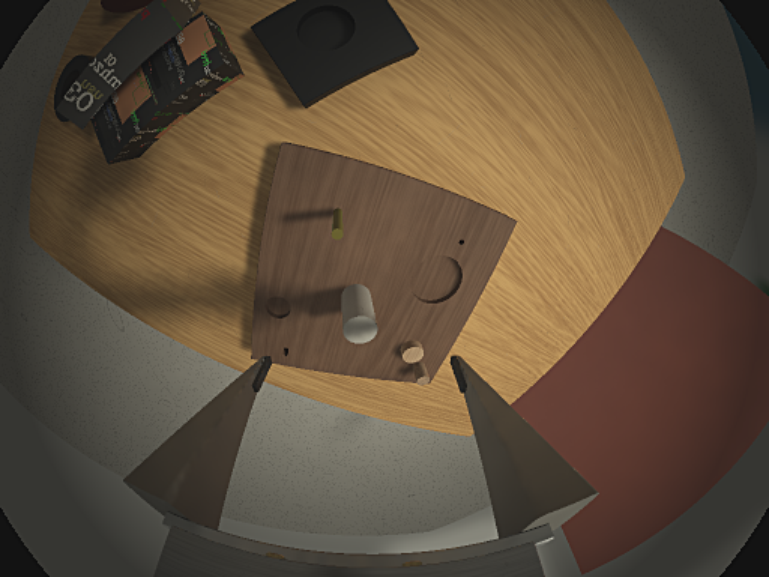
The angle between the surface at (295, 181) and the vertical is 90°.
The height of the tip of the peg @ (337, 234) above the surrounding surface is 2 inches.
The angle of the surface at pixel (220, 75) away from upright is 1°.
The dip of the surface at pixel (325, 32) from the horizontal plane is 0°.
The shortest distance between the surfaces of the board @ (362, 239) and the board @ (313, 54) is 1 inch.
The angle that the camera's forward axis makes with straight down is 31°.
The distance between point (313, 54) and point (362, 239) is 5 inches.
